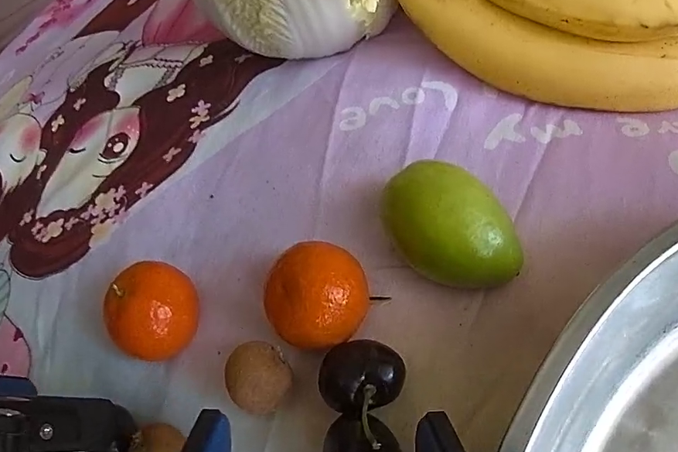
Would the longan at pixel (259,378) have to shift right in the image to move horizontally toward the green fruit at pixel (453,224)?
yes
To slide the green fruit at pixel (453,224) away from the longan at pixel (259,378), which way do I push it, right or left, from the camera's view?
right
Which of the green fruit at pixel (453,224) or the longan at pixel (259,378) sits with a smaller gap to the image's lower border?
the longan
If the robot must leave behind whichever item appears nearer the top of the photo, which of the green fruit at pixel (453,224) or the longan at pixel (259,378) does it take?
the longan
